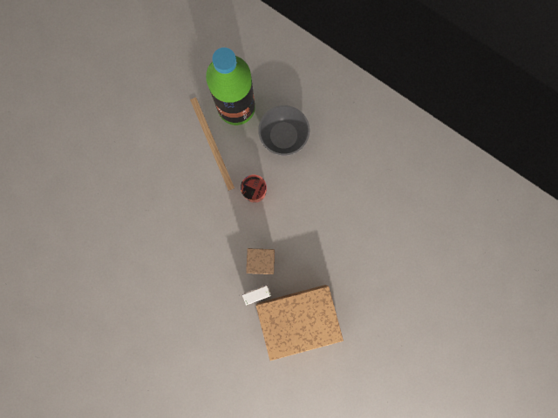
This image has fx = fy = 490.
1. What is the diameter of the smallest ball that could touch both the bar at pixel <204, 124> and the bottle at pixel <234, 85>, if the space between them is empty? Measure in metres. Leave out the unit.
0.024
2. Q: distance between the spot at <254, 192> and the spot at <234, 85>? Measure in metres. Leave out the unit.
0.196
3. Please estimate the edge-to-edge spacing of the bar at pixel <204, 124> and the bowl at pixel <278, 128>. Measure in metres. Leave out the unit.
0.073
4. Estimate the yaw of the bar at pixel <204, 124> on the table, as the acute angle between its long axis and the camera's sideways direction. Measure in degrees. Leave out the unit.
67
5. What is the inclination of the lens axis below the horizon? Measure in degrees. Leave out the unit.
83
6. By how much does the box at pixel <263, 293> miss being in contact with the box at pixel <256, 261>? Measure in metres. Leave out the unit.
0.019
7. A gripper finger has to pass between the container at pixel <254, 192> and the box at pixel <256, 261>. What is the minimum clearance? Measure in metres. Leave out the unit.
0.078
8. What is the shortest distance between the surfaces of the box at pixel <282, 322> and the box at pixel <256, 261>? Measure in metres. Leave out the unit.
0.039
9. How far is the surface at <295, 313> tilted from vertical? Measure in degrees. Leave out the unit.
90
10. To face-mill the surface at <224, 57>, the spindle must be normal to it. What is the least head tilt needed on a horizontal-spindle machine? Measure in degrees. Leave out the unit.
90
